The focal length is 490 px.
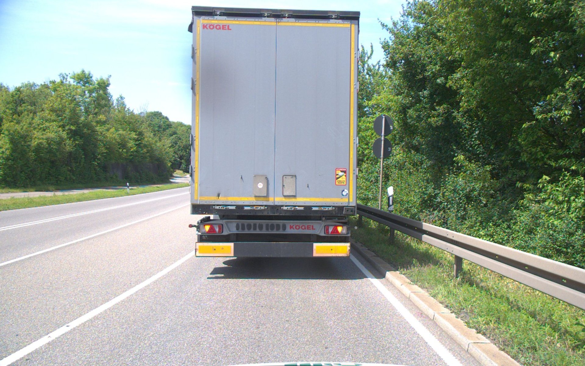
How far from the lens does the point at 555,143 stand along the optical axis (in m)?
10.8

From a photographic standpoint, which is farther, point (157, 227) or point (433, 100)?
point (157, 227)

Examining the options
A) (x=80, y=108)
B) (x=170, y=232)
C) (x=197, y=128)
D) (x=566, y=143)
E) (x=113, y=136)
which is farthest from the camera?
(x=113, y=136)

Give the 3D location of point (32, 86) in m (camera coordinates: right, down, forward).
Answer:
(-37.96, -12.84, 70.60)

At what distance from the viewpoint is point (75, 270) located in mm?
8275

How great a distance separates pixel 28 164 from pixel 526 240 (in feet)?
144

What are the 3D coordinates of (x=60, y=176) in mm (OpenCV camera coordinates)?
(-23544, -380, 48948)

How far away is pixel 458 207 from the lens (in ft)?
44.8

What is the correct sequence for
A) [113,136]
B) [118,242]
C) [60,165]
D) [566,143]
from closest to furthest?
[566,143]
[118,242]
[60,165]
[113,136]

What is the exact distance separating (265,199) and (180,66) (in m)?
2.27

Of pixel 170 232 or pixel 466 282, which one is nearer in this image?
pixel 466 282

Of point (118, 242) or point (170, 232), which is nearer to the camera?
point (118, 242)

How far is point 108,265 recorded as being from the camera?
8.67m

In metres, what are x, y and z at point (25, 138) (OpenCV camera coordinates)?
(-23.19, -3.38, 41.93)

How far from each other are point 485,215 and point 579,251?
3.78 m

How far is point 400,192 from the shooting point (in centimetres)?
1802

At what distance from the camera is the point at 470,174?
1186cm

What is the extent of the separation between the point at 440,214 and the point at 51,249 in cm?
1025

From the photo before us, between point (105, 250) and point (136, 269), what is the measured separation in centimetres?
244

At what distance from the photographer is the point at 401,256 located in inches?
356

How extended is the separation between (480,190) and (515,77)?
9.13 ft

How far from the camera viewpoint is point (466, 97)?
12.3m

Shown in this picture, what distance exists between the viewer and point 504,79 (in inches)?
452
